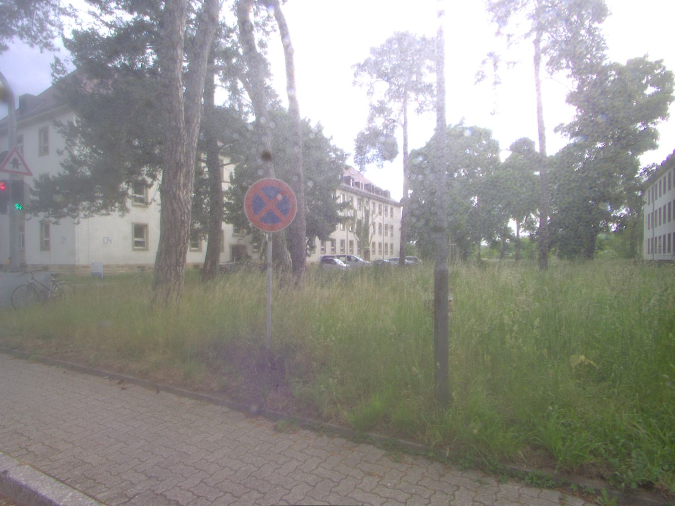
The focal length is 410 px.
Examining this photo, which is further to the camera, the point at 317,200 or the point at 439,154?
the point at 317,200

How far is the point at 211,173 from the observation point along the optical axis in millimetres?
16129

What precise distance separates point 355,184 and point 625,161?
38986 millimetres

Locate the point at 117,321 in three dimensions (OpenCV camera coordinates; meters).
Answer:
(-3.45, 1.02, 6.28)

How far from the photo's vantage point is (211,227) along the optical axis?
1443 cm

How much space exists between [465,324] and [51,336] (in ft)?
21.0

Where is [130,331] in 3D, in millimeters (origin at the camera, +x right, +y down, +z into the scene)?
(-3008, 1096, 5828)

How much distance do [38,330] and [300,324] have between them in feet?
16.6

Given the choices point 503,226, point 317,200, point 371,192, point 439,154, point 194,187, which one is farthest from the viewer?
point 371,192

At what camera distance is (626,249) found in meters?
76.7

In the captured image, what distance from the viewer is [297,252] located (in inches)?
507

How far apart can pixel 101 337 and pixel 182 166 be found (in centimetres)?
303

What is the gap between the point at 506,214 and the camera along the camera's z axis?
42.6 m

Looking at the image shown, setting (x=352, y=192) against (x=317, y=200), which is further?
(x=352, y=192)

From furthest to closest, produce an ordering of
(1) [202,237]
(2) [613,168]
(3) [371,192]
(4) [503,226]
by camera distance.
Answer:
(3) [371,192] → (4) [503,226] → (2) [613,168] → (1) [202,237]

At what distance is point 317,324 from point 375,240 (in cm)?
7112

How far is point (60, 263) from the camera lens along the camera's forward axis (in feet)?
97.2

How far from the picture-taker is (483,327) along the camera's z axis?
13.5 ft

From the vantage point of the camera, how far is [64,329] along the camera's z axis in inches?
253

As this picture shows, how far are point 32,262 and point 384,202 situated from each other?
58.2 metres

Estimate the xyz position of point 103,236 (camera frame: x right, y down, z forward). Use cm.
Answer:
(-1766, -119, 3036)

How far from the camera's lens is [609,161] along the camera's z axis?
42327 mm

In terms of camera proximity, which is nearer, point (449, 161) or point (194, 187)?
point (449, 161)
